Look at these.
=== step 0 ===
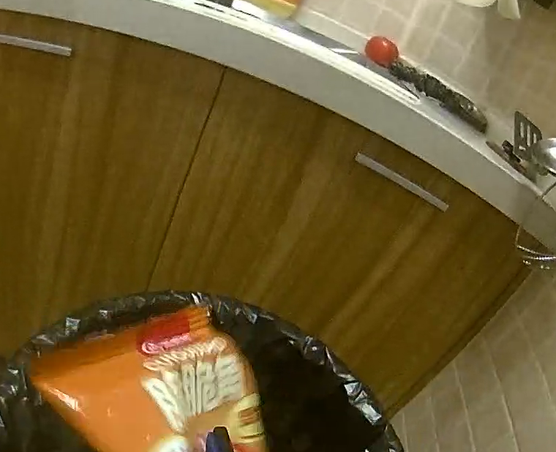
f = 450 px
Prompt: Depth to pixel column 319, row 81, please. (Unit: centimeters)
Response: Looking through the camera, pixel column 319, row 81 is about 48.8 centimeters away.

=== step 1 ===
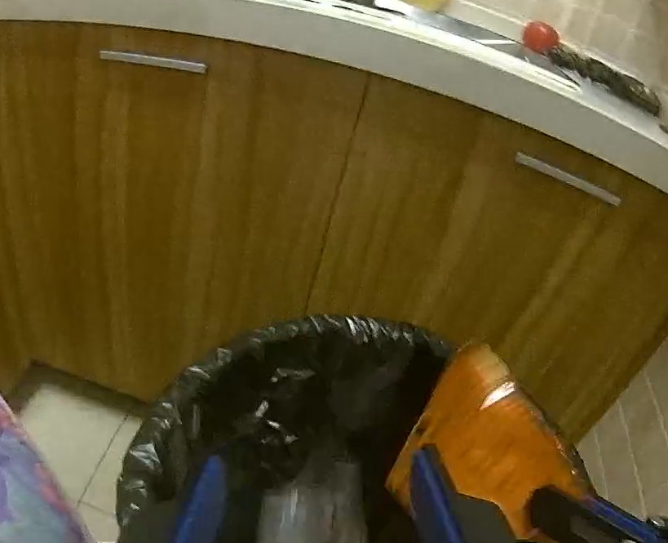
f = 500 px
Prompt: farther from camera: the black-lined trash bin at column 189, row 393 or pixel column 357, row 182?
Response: Of the black-lined trash bin at column 189, row 393 and pixel column 357, row 182, the more remote from the camera is pixel column 357, row 182.

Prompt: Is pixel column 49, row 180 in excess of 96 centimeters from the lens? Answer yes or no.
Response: no

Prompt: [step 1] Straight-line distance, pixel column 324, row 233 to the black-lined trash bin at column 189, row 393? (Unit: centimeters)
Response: The Euclidean distance from pixel column 324, row 233 to the black-lined trash bin at column 189, row 393 measures 38.9 centimeters.

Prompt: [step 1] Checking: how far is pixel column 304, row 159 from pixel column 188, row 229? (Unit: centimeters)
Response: In the real scene, pixel column 304, row 159 and pixel column 188, row 229 are separated by 19.4 centimeters, point to point.

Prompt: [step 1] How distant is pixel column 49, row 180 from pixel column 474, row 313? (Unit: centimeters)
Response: The estimated distance from pixel column 49, row 180 to pixel column 474, row 313 is 63.1 centimeters.

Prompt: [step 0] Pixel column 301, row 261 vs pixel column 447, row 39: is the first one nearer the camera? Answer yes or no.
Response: yes

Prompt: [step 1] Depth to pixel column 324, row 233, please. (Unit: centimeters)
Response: Measured from the camera, pixel column 324, row 233 is 62.4 centimeters away.

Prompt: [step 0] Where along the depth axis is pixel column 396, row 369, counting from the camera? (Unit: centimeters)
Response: The estimated depth of pixel column 396, row 369 from the camera is 72.2 centimeters.

